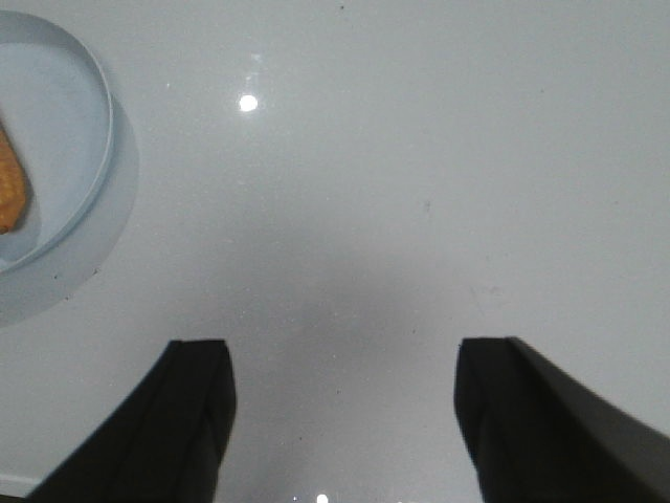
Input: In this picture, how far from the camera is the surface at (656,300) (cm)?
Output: 29.3 centimetres.
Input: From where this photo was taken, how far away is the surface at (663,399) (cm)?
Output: 27.8 centimetres.
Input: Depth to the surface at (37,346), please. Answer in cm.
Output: 29.7 centimetres.
